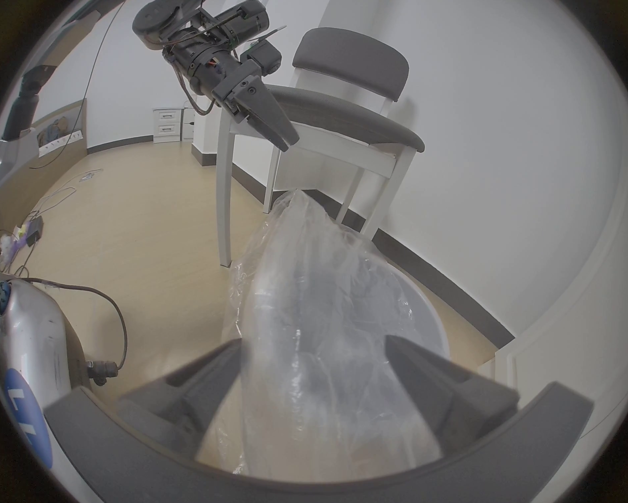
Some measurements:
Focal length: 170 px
nearer to lens (the spot at [222, 296] / the spot at [170, 210]): The spot at [222, 296]
the spot at [193, 258] camera depth: 45.3 cm
distance from camera to the spot at [325, 164]: 84.4 cm
the spot at [334, 215] distance to camera: 89.0 cm
est. distance the spot at [222, 296] to the spot at [325, 164]: 78.1 cm
